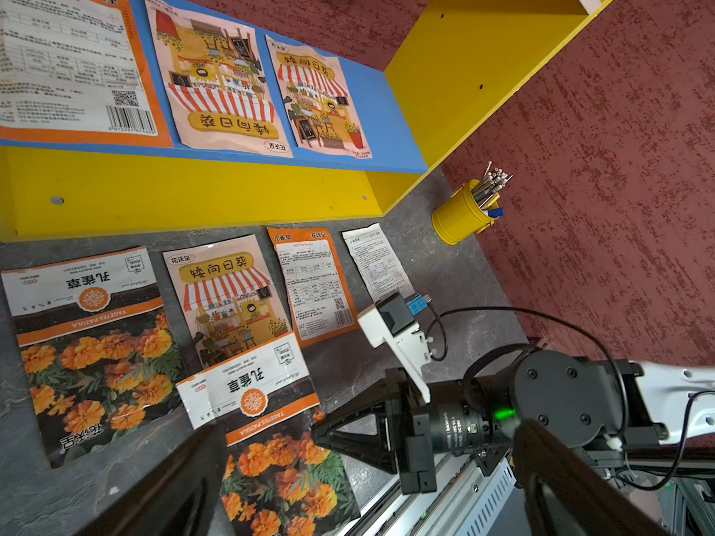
* **gripper aim correction toward the sheet located at (225, 114):** Left 0.15 m / up 0.08 m
* **remaining stroke from fingertips to the sheet located at (225, 114):** 0.28 m
